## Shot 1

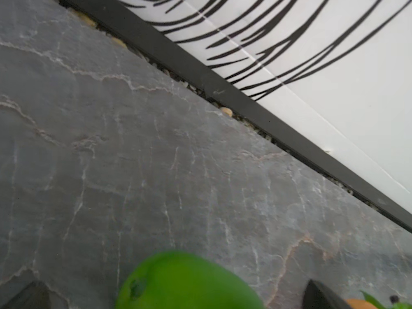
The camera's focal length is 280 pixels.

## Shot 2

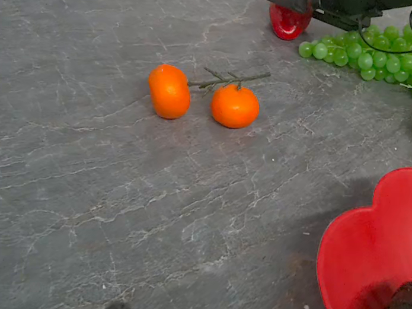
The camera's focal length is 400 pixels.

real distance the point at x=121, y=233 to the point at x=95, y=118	10.7 cm
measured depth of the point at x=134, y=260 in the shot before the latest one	12.5 cm
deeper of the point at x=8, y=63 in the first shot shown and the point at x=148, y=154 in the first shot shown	the point at x=148, y=154 in the first shot shown
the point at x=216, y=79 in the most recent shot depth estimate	42.1 cm
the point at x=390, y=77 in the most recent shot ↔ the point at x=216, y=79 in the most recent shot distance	21.7 cm
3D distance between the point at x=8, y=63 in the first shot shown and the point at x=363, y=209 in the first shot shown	30.6 cm
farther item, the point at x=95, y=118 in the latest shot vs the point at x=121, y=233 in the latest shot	the point at x=95, y=118 in the latest shot
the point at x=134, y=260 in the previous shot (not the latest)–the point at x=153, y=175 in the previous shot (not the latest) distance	3.8 cm
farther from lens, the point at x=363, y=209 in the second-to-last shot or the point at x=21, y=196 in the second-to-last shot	the point at x=363, y=209 in the second-to-last shot
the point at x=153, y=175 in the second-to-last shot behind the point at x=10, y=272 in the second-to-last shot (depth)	4.6 cm
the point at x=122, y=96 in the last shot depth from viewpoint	38.6 cm
